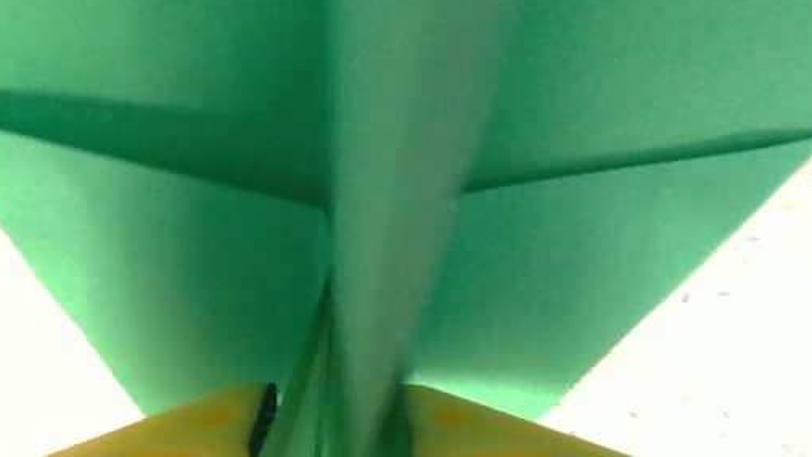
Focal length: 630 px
**How far ahead of your fingertips is the paper at [241, 28], counting only the way the gripper faces? Roughly is fine. Reply in plain English.**
To be level with the paper at [241, 28], the gripper must still advance 1 centimetre.

**Teleop check: in the wrist view, should I jog up or down to line up with the paper at [241, 28], and how far? Roughly is fine. Reply in plain English.**
In the wrist camera image, the vertical offset of the paper at [241, 28] from the gripper's pointing line is 5 centimetres up.

**Is the paper at [241, 28] to the gripper's left or to its right? Reply in plain English.**
With the gripper as reference, the paper at [241, 28] sits to the left.

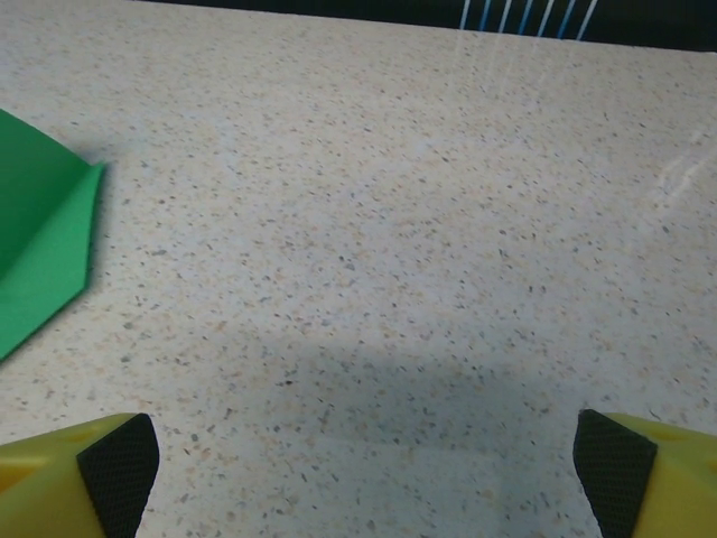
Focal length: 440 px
**How far ahead of your fingertips is the green paper at [48, 185], counting only the way the gripper faces? Roughly is fine. Reply in plain English.**
To be level with the green paper at [48, 185], the gripper must still advance 16 centimetres.

**Teleop check: in the wrist view, should I jog up or down to line up with the green paper at [48, 185], and how far? Roughly is fine. Reply in plain English.**
In the wrist camera image, the vertical offset of the green paper at [48, 185] from the gripper's pointing line is 1 centimetre up.

**Is the green paper at [48, 185] to the gripper's left or to its right? Reply in plain English.**
With the gripper as reference, the green paper at [48, 185] sits to the left.

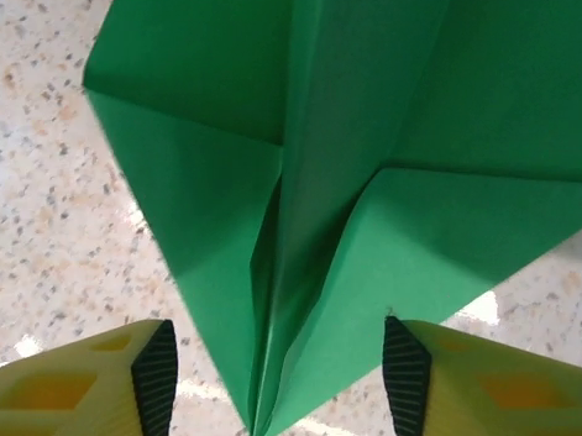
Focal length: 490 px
**How far ahead of your fingertips is the green paper at [433, 127], counting only the way the gripper faces? Roughly is fine. Reply in plain English.**
To be level with the green paper at [433, 127], the gripper must still advance 3 centimetres.

**Teleop check: in the wrist view, should I jog up or down to line up with the green paper at [433, 127], and how far? Roughly is fine. Reply in plain English.**
In the wrist camera image, the vertical offset of the green paper at [433, 127] from the gripper's pointing line is 3 centimetres up.

**Is the green paper at [433, 127] to the gripper's left or to its right? Reply in plain English.**
With the gripper as reference, the green paper at [433, 127] sits to the right.

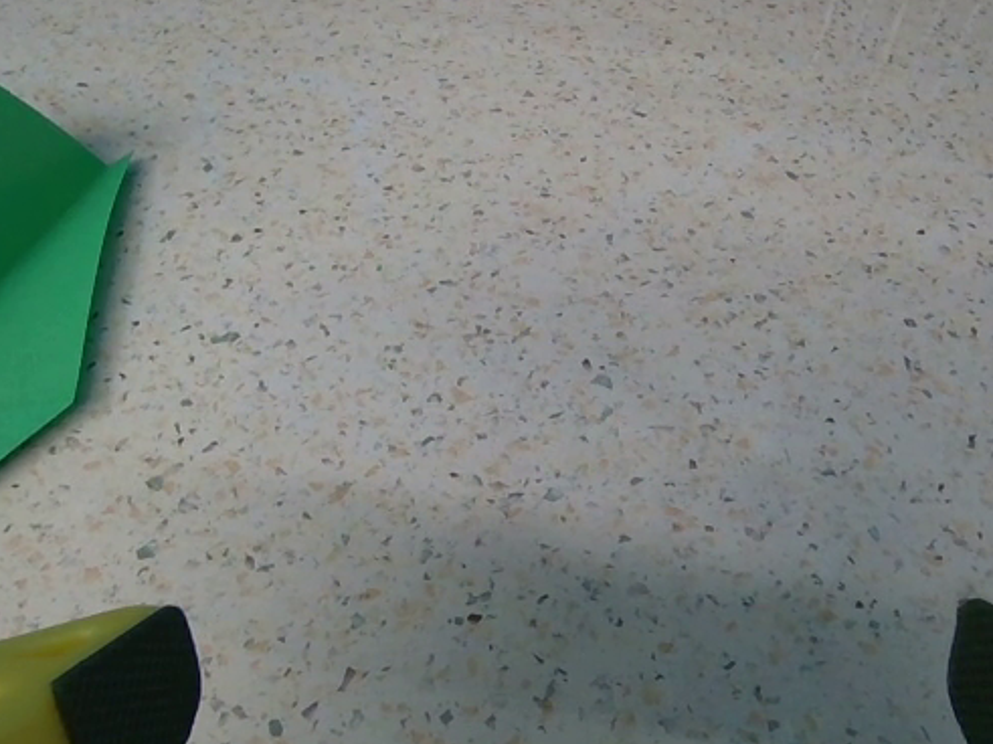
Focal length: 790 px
**How far ahead of your fingertips is the green paper at [15, 203], counting only the way the gripper faces? Roughly is fine. Reply in plain English.**
To be level with the green paper at [15, 203], the gripper must still advance 15 centimetres.

**Is the green paper at [15, 203] to the gripper's left or to its right? Reply in plain English.**
With the gripper as reference, the green paper at [15, 203] sits to the left.

